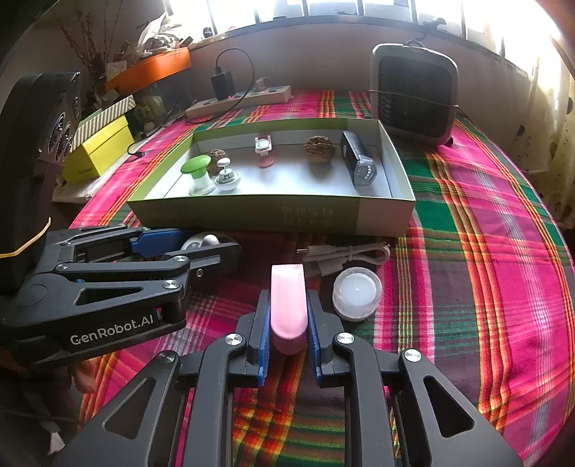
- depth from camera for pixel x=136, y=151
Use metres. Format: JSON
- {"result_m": 0.381}
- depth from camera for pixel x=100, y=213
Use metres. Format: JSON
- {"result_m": 0.244}
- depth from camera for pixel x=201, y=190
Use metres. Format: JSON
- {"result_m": 0.211}
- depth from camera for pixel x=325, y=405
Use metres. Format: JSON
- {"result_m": 0.089}
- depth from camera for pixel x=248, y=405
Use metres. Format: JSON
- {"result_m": 0.093}
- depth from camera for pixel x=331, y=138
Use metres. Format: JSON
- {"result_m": 0.236}
